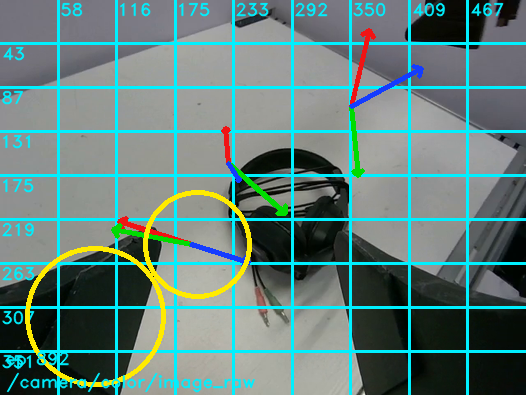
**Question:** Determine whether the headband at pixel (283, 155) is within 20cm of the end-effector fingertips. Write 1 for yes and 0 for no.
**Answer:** 0

